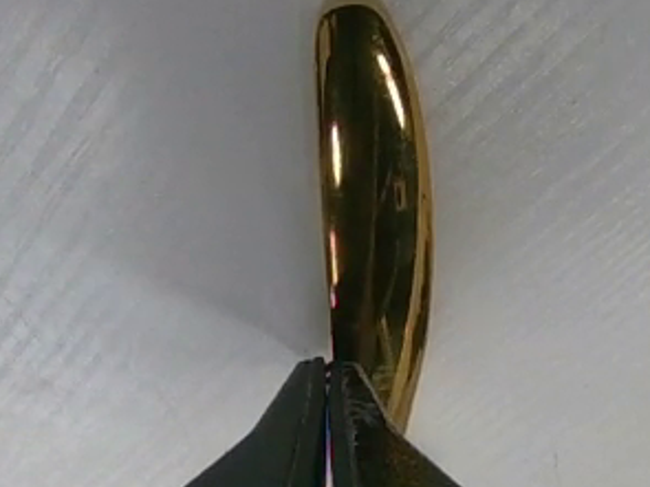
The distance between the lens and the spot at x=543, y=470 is 18 centimetres.
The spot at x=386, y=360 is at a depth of 15 centimetres.
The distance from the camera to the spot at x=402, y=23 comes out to 12 centimetres.
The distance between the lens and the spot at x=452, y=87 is 13 centimetres.
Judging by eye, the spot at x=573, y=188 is 14 centimetres from the camera.
